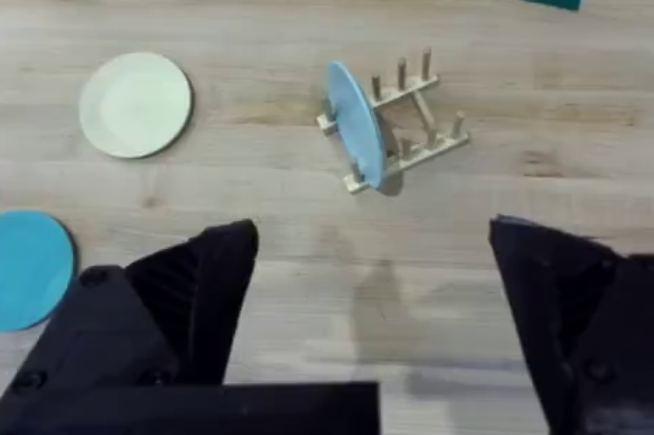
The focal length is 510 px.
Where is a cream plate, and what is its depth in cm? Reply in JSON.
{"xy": [137, 105], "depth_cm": 52.5}
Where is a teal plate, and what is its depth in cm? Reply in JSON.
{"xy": [13, 272], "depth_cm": 49.0}
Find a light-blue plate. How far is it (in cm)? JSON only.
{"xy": [353, 125], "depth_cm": 45.8}
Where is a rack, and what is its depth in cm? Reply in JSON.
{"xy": [398, 129], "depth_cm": 51.1}
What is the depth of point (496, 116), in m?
0.510
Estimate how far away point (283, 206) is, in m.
0.499
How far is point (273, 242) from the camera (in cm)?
49.1
